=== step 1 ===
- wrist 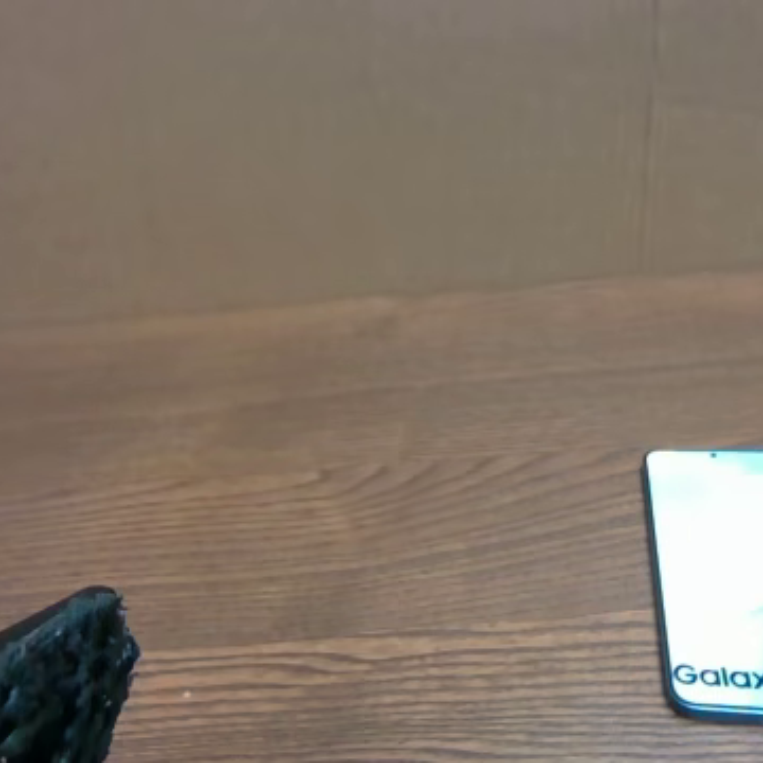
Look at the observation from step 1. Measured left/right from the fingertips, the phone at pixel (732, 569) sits 0.116 m to the right.
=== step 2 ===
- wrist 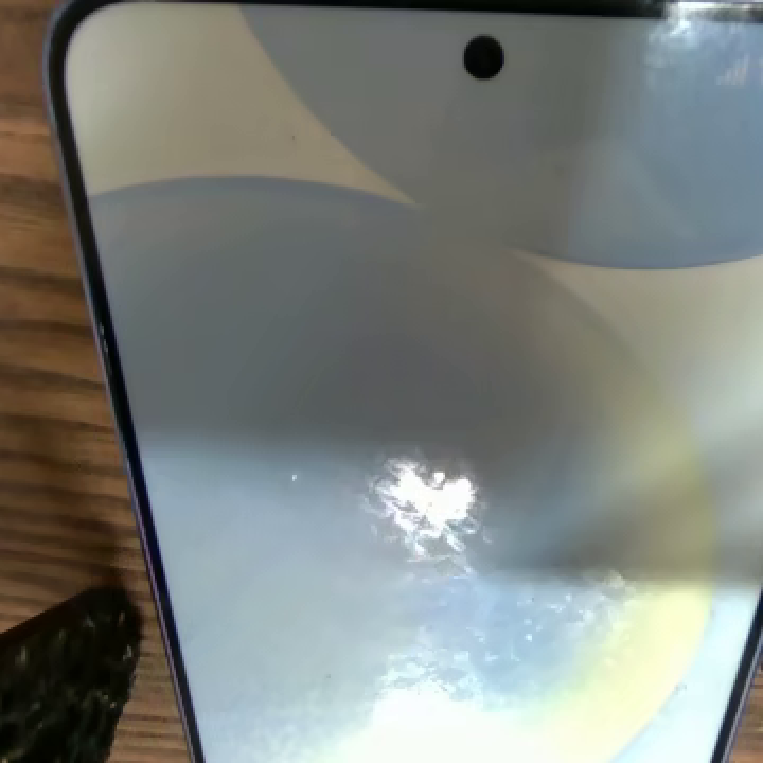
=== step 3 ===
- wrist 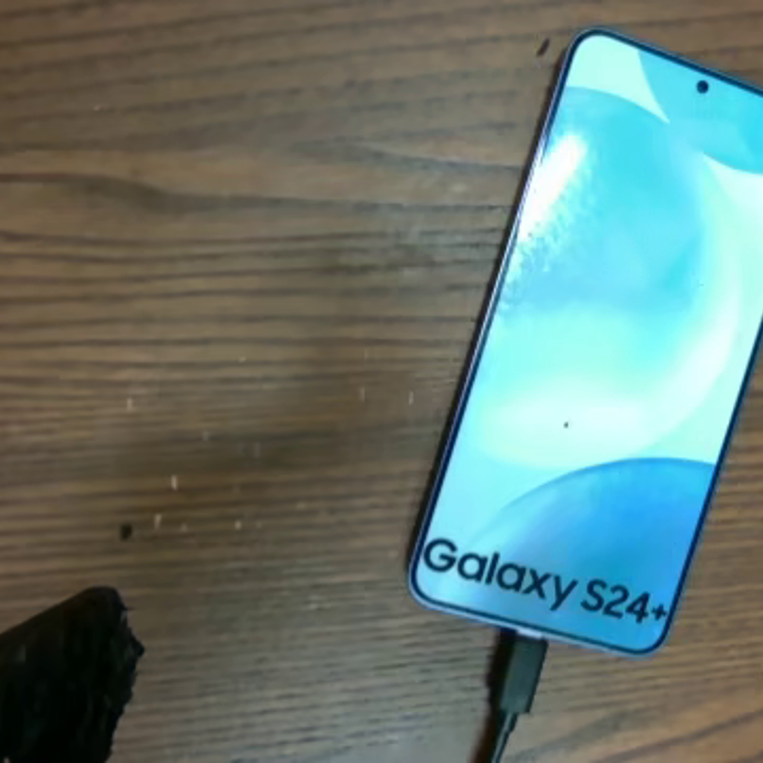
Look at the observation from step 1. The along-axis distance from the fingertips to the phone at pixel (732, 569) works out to 0.163 m.
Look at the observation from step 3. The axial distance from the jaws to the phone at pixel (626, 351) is 0.096 m.
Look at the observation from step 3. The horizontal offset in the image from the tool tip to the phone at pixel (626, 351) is 0.042 m to the right.
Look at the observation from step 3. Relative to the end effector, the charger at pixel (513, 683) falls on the right.
